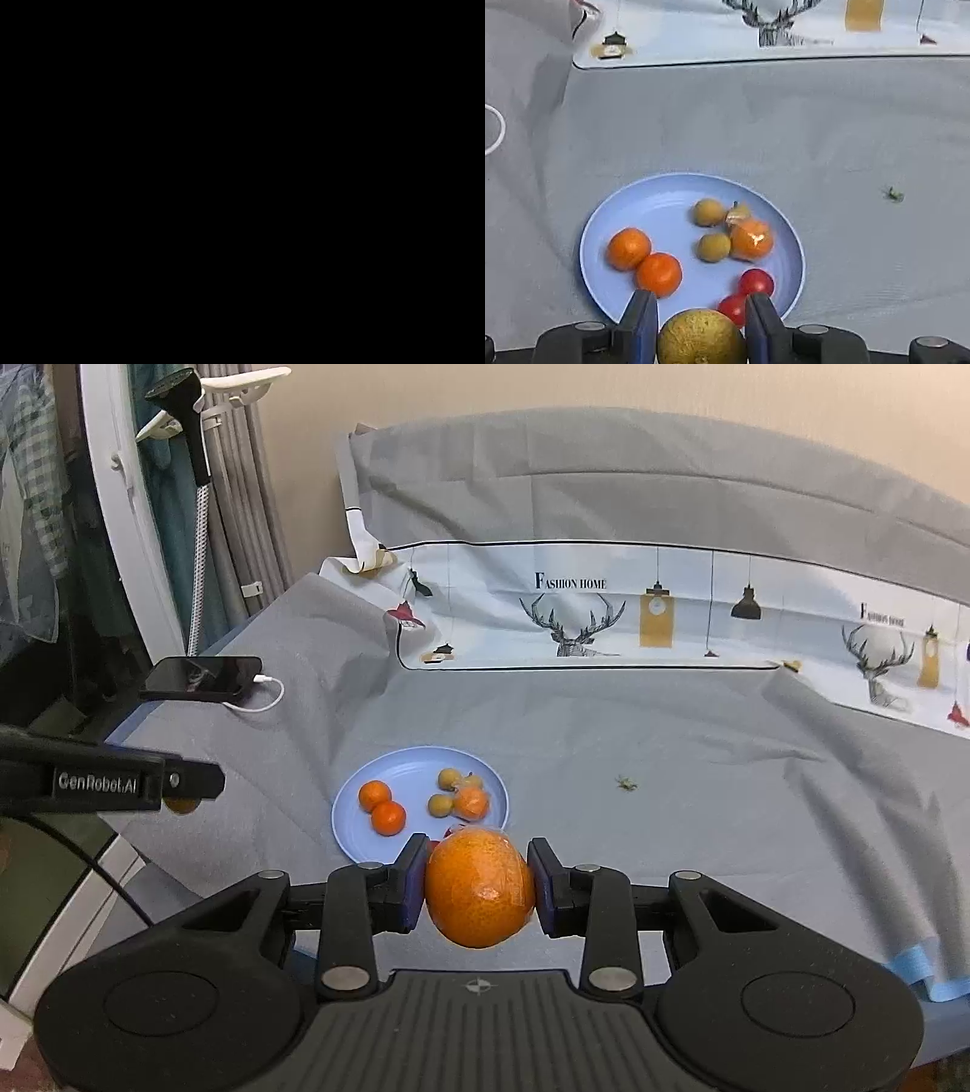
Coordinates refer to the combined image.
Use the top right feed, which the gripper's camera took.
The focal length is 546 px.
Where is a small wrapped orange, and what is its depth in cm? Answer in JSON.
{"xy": [752, 239], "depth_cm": 48.2}
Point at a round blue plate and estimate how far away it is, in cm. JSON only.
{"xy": [646, 207], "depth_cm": 52.2}
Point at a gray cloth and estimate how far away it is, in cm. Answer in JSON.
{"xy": [939, 195], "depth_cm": 58.6}
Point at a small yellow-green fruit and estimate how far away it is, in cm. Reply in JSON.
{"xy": [702, 353], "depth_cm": 12.2}
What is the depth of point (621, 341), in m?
0.105
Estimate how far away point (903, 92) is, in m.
0.703
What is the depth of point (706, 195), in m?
0.538
